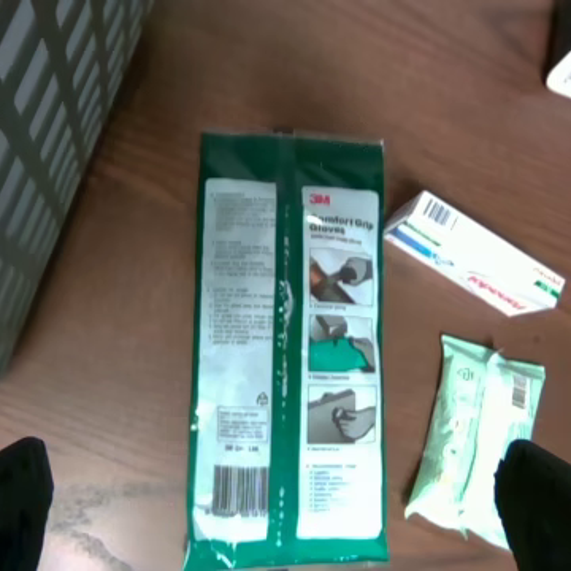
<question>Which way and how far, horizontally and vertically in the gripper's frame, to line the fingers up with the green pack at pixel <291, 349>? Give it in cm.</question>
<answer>Right by 1.5 cm, down by 12.1 cm.</answer>
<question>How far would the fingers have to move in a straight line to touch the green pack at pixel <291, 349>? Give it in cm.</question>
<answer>~25.7 cm.</answer>
